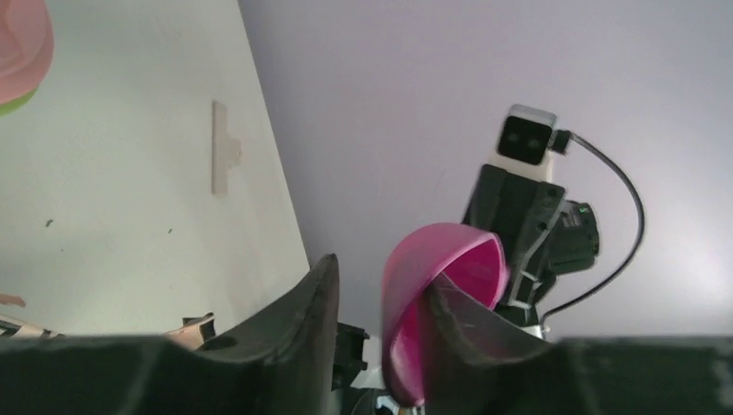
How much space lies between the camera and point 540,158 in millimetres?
342

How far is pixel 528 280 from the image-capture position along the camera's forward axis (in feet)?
1.064

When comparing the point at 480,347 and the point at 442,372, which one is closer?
the point at 480,347

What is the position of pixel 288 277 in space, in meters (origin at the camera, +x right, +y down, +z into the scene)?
(-0.141, 0.126, 0.747)

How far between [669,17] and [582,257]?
55.5 centimetres

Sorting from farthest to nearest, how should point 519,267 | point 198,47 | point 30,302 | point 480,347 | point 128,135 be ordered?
point 198,47 → point 128,135 → point 30,302 → point 519,267 → point 480,347

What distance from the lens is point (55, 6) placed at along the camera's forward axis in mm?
399

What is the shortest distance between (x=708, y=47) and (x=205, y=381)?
2.994ft

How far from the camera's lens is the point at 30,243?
33.3 centimetres

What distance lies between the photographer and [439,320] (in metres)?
0.090

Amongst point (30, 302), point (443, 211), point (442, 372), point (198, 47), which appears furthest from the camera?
point (443, 211)

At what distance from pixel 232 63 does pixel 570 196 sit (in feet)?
2.167

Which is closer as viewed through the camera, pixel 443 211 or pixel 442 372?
pixel 442 372

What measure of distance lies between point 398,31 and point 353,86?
13.3 centimetres

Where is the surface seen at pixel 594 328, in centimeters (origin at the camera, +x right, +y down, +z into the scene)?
(47.6, 25.2, 82.9)

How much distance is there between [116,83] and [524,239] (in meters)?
0.445

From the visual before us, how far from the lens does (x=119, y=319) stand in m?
0.396

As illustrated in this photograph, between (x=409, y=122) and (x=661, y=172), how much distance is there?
1.564ft

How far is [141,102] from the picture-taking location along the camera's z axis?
0.482 m

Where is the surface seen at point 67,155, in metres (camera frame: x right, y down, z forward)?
(-0.272, -0.047, 0.379)

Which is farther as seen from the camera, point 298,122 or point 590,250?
point 298,122

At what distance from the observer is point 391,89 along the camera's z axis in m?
0.802

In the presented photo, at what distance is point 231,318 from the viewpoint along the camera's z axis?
56.4 cm
